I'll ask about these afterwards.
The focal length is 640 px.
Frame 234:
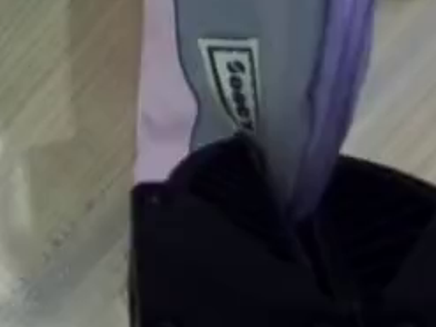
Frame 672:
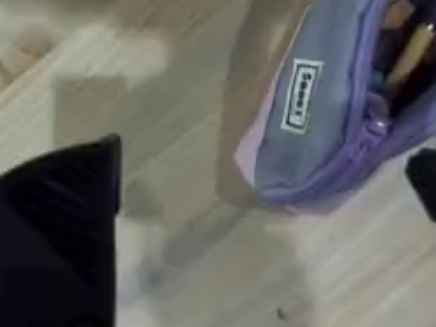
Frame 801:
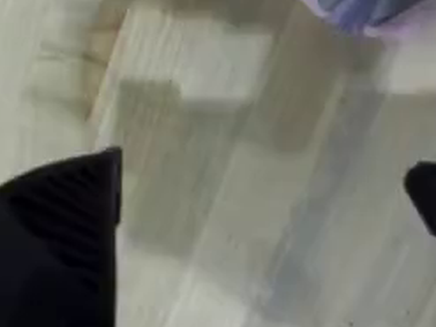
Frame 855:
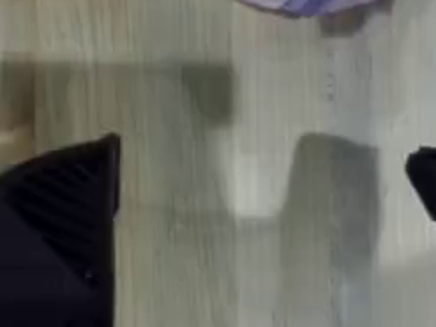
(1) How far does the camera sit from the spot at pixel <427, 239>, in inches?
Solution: 12.9
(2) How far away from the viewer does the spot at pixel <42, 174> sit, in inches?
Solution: 6.6
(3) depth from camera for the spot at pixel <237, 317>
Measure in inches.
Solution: 12.2
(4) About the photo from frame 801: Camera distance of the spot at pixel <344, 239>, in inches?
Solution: 16.0
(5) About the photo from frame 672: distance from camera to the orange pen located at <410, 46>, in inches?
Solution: 15.0
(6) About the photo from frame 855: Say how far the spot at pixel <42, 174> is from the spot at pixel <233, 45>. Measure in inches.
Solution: 6.2
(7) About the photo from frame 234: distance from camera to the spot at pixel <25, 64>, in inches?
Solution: 9.0
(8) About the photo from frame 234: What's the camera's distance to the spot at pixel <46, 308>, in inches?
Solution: 10.5
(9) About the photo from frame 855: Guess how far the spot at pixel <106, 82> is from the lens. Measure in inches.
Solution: 11.5
